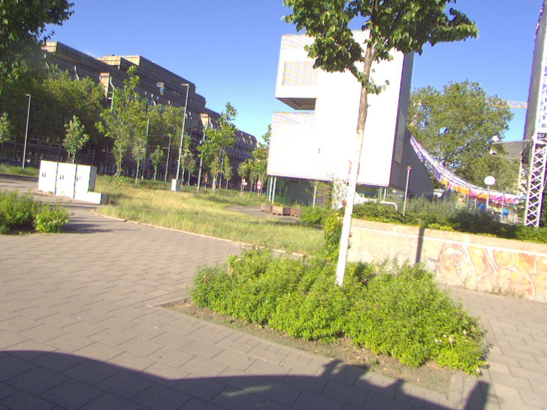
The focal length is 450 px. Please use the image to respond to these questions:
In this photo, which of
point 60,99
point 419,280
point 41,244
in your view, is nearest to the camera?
point 419,280

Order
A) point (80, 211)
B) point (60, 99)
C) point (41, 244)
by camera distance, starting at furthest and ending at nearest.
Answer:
point (60, 99) > point (80, 211) > point (41, 244)

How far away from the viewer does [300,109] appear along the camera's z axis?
130ft

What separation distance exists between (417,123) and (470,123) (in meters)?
15.1

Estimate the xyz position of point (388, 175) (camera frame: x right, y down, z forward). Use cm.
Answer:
(793, -204, 3240)

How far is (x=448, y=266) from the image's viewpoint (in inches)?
334

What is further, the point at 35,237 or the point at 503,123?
the point at 503,123

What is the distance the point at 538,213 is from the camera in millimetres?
15022

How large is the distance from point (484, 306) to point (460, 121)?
73347mm

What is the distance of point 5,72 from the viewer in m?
8.21

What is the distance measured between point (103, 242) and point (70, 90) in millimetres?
68734

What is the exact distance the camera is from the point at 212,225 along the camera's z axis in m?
11.5

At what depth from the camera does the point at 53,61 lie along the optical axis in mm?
8811

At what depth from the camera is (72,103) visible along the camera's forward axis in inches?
2843

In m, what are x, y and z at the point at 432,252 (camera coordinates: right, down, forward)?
(2.89, 0.83, 8.61)

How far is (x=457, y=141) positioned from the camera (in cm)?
6765

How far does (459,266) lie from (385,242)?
1323mm

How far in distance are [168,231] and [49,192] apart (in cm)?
1112

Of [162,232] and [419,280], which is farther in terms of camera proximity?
[162,232]

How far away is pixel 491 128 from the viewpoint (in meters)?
70.4

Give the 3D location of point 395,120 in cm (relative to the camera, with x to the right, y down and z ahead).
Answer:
(843, -576, 3229)

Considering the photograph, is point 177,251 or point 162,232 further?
point 162,232

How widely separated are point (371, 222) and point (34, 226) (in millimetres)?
6629
